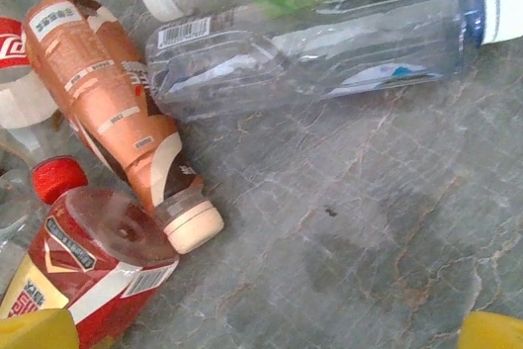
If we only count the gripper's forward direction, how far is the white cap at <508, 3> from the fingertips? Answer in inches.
Approximately 4.2 inches.
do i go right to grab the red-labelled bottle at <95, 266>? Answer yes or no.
No.
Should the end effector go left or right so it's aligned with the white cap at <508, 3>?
Right, as far as I can tell.
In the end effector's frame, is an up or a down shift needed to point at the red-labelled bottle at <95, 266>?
Shift down.
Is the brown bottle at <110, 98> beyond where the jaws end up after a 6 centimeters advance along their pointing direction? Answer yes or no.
Yes.
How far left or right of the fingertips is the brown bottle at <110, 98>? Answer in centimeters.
8.6 centimeters left, approximately.
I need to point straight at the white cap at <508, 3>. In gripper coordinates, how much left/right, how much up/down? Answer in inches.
Go 3.9 inches right and 2.8 inches up.
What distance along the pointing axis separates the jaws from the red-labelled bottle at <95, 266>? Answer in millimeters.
About 87 millimeters, forward only.
